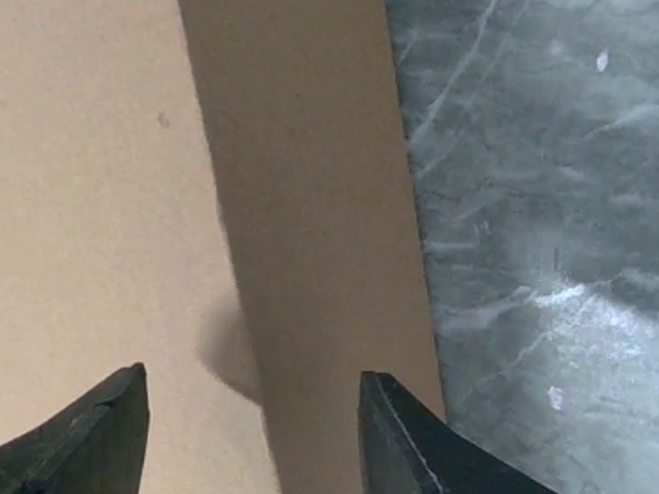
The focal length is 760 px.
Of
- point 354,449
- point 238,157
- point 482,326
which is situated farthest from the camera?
point 482,326

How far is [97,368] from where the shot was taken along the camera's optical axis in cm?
18.4

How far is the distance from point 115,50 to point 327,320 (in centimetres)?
6.9

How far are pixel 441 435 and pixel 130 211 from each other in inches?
3.35

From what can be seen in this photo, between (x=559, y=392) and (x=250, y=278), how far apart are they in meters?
0.081

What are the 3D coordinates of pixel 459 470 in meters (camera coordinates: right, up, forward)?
(0.015, -0.027, 0.091)

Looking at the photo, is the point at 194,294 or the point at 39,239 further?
the point at 39,239

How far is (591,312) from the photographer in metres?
0.169

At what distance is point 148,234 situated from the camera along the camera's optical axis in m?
0.156

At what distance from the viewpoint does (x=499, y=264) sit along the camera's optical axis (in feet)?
0.591

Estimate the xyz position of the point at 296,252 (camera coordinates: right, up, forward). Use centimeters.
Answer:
(-0.7, -0.1, 15.5)

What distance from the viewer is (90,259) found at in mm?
173

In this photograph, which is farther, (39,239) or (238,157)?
(39,239)

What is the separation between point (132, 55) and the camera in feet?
0.475

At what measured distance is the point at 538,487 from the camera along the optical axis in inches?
3.41

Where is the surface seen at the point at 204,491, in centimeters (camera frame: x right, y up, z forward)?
(-2.8, -5.5, 16.8)

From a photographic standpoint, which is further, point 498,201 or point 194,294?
point 498,201

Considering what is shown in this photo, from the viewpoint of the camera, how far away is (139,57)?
143 mm

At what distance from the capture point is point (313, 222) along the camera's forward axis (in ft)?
0.520

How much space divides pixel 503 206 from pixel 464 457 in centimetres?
9.1

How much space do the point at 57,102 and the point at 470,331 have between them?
0.363 feet

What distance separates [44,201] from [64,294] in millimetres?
23

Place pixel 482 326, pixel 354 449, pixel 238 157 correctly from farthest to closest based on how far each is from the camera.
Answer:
pixel 482 326
pixel 354 449
pixel 238 157
